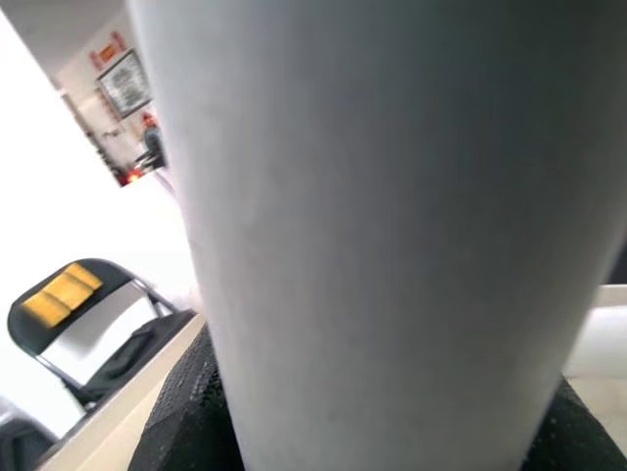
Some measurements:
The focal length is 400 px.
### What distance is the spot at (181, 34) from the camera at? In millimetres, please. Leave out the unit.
44

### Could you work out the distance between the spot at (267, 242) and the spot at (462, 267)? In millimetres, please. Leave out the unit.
23

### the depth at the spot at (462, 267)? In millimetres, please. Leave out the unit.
46

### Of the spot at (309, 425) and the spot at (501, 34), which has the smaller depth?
spot at (501, 34)

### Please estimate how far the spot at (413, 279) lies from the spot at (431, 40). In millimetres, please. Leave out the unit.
25

